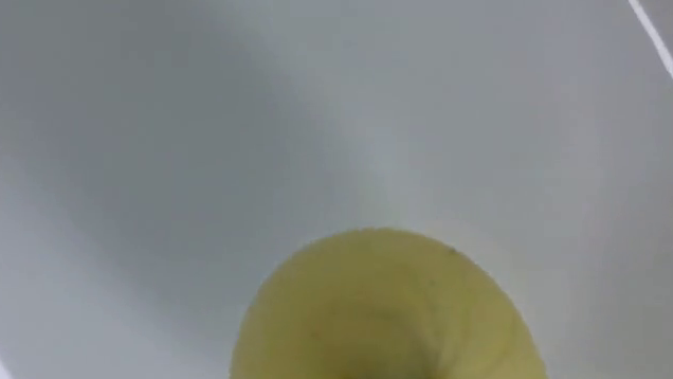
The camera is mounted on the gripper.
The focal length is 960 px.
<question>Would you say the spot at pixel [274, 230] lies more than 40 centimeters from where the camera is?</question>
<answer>no</answer>
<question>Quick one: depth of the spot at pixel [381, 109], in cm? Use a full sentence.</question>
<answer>The spot at pixel [381, 109] has a depth from the camera of 18.8 centimeters.</answer>
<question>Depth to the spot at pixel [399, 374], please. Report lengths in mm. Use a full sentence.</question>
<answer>From the viewpoint of this photo, the spot at pixel [399, 374] is 120 millimeters away.</answer>
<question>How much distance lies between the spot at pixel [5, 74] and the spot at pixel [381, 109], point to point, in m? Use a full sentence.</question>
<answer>distance from the spot at pixel [5, 74] to the spot at pixel [381, 109] is roughly 0.081 meters</answer>
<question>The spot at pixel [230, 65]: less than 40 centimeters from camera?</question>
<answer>yes</answer>
